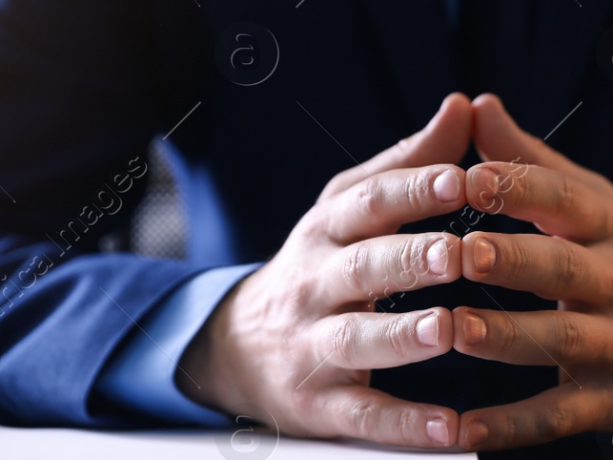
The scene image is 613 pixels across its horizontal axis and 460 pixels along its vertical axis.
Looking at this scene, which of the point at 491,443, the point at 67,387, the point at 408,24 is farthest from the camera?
the point at 408,24

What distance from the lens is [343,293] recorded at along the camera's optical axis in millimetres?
699

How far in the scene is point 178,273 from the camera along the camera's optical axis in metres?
0.81

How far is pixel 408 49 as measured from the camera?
98 cm

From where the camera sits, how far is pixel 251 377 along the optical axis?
2.43 feet

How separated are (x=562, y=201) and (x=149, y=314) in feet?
0.94

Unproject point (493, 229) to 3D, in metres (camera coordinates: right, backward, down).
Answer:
(0.16, -0.99, 0.00)

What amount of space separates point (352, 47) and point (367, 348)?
42 cm

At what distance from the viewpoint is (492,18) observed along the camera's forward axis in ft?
3.31

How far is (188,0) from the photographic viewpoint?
3.60 feet

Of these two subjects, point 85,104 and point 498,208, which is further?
point 85,104

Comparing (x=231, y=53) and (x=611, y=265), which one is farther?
(x=231, y=53)

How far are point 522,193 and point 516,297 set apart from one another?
0.32 metres

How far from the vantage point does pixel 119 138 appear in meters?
1.09

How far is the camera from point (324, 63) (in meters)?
1.03

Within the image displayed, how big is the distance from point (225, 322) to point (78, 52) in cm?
39

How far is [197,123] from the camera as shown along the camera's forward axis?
1133mm

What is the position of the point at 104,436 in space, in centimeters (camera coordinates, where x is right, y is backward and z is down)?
(-12, -72, 12)

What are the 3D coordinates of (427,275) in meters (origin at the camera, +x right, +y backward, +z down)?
(0.07, -0.64, 0.03)

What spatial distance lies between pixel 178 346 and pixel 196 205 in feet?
1.43

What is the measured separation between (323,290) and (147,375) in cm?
13

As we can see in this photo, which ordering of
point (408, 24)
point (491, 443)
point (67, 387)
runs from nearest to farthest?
point (491, 443) → point (67, 387) → point (408, 24)

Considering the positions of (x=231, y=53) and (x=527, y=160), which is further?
(x=231, y=53)
